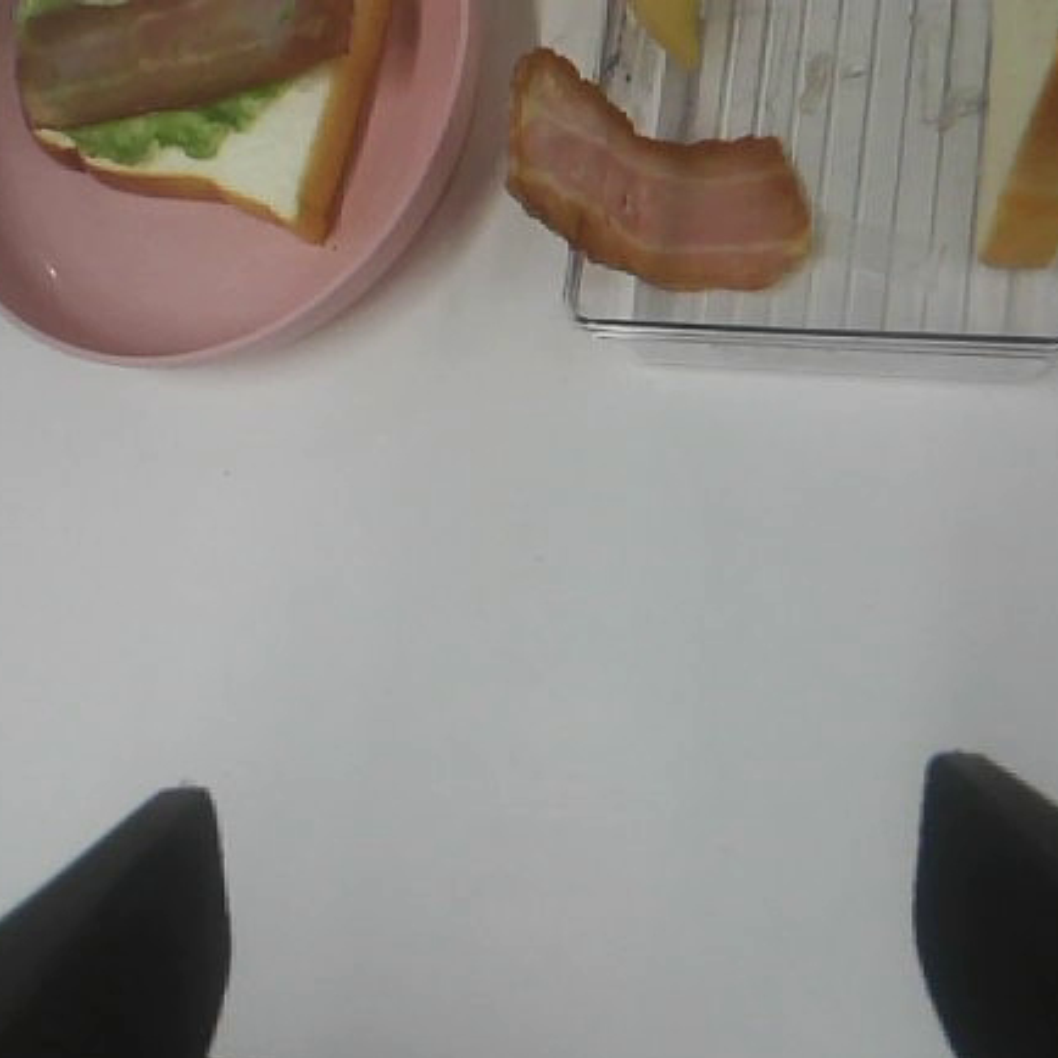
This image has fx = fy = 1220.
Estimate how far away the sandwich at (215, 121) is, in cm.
41.3
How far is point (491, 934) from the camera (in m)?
0.361
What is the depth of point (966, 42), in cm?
36.4
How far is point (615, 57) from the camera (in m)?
0.394
